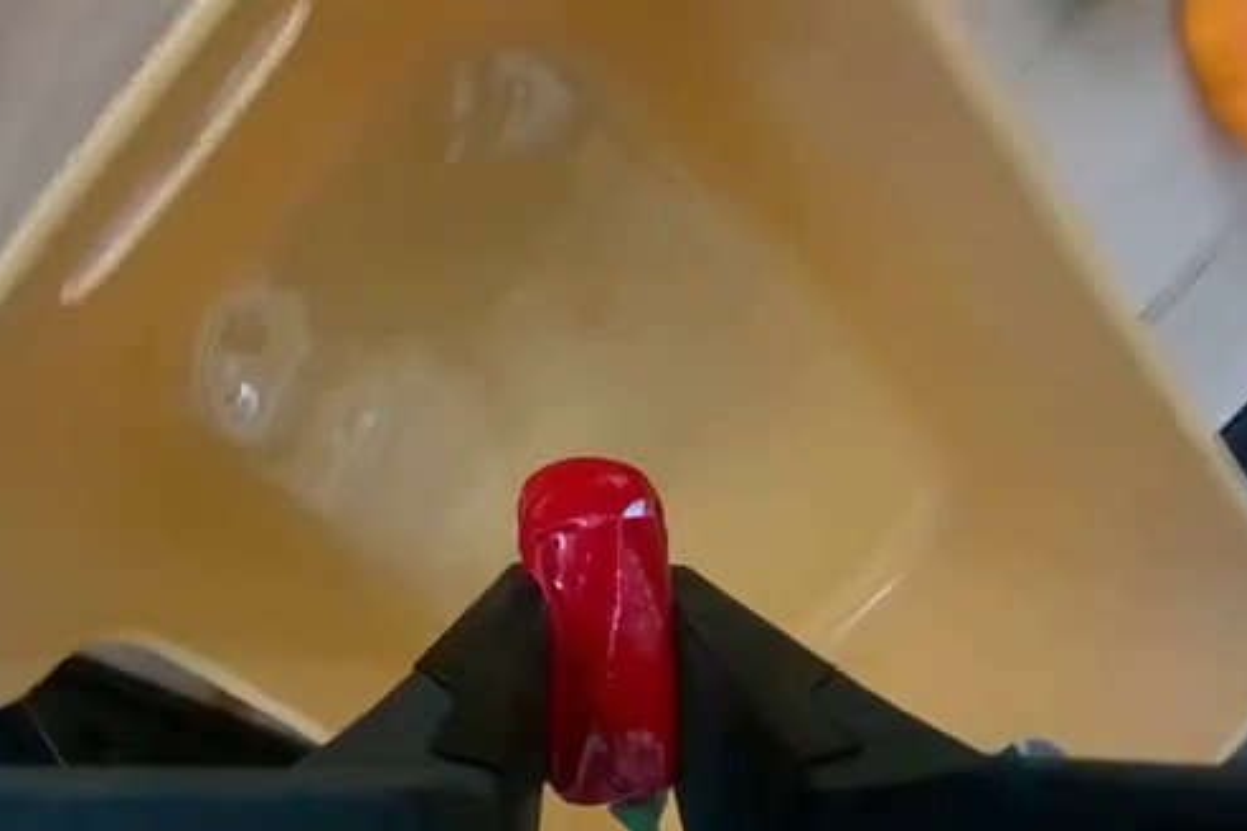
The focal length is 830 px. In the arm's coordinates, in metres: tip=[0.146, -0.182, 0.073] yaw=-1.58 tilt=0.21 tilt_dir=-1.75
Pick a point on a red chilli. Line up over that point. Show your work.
Red chilli: pixel (593, 585)
Spot straight below the gripper: (501, 411)
Offset right in the picture ≈ -0.007 m (measured parallel to the ground, though from here the point appears right of the landing spot)
Offset up in the picture ≈ 0.013 m (measured parallel to the ground, though from here the point appears below the landing spot)
Picture right, in the arm's axes = (cos(yaw), sin(yaw)) = (cos(-1.58), sin(-1.58)) = (-0.009, -1.000)
Picture up, in the arm's axes = (-sin(yaw), cos(yaw)) = (1.000, -0.009)
Move = offset right · picture right + offset up · picture up = -0.007 · (-0.009, -1.000) + 0.013 · (1.000, -0.009) = (0.013, 0.007) m
Goal = tip + move = (0.146, -0.182) + (0.013, 0.007) = (0.159, -0.175) m
Distance to move = √(0.013² + 0.007²) = 0.015 m
Lined up already (within 0.02 m)? 0.015 < 0.02, so yes
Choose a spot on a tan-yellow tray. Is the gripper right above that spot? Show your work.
Tan-yellow tray: pixel (46, 532)
Spot straight below the gripper: (501, 411)
Offset right in the picture ≈ -0.081 m
Offset up in the picture ≈ 0.001 m
Picture right, in the arm's axes = (cos(yaw), sin(yaw)) = (cos(-1.58), sin(-1.58)) = (-0.009, -1.000)
Picture up, in the arm's axes = (-sin(yaw), cos(yaw)) = (1.000, -0.009)
Move = offset right · picture right + offset up · picture up = -0.081 · (-0.009, -1.000) + 0.001 · (1.000, -0.009) = (0.002, 0.081) m
Goal = tip + move = (0.146, -0.182) + (0.002, 0.081) = (0.148, -0.101) m
Distance to move = √(0.002² + 0.081²) = 0.081 m
Lined up (within 0.02 m)? 0.081 ≥ 0.02, so no
